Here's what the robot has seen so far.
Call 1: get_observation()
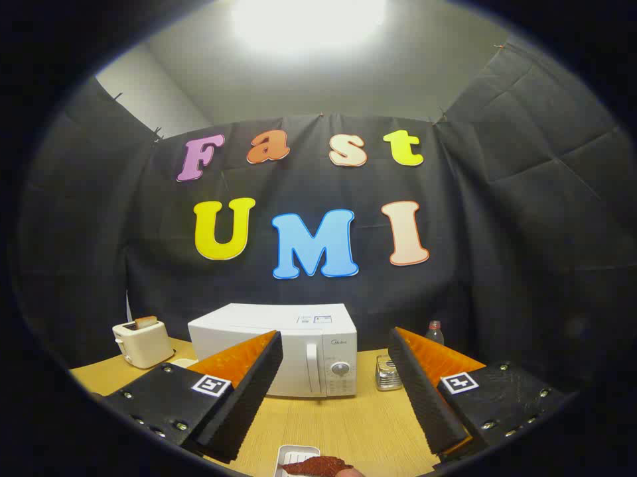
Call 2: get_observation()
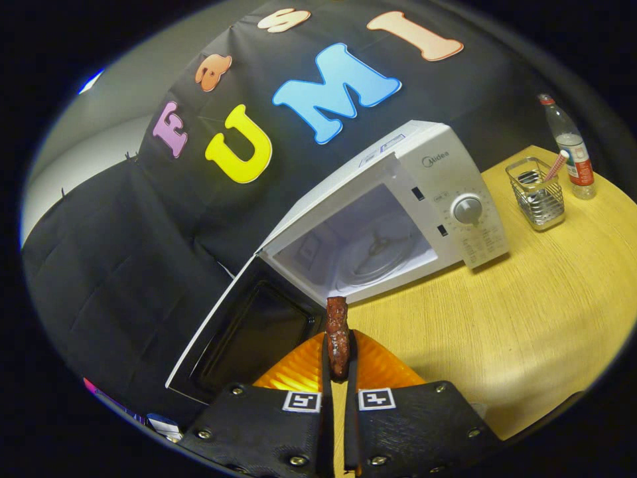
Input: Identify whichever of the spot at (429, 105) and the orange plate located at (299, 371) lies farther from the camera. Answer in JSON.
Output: {"result": "spot at (429, 105)"}
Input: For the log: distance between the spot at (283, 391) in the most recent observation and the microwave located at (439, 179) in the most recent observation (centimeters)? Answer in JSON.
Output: {"result_cm": 24.4}
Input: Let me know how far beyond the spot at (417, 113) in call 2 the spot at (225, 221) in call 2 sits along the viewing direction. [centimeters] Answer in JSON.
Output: {"result_cm": 49.7}
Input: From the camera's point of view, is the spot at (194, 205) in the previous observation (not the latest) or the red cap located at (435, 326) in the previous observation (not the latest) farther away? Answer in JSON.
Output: {"result": "spot at (194, 205) in the previous observation (not the latest)"}
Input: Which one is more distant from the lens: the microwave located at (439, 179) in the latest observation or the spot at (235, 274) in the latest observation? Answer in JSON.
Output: {"result": "spot at (235, 274) in the latest observation"}
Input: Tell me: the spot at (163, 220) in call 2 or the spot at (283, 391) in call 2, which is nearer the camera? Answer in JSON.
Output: {"result": "spot at (283, 391) in call 2"}
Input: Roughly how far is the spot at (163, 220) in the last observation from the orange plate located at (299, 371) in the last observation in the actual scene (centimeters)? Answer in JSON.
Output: {"result_cm": 122.1}
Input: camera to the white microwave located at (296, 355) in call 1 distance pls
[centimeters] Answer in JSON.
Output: {"result_cm": 39.2}
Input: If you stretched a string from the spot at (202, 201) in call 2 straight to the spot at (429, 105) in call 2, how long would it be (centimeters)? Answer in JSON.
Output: {"result_cm": 100.6}
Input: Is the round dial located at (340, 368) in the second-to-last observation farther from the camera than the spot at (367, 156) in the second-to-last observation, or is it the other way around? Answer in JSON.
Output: {"result": "spot at (367, 156) in the second-to-last observation"}
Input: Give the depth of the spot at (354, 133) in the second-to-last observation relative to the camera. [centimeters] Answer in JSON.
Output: {"result_cm": 101.2}
